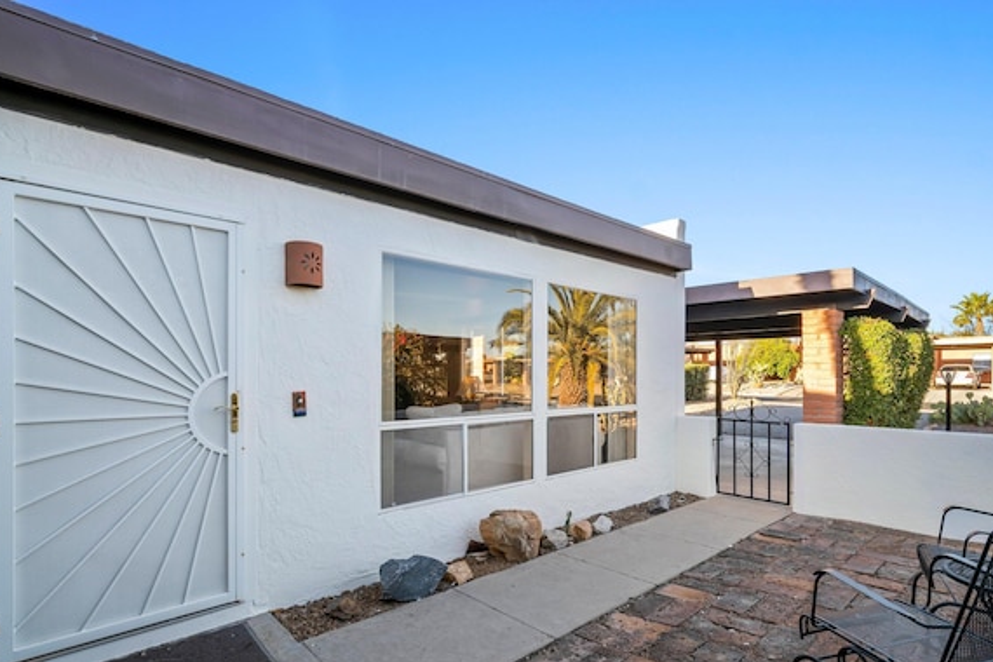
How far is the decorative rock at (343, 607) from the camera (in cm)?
336.9
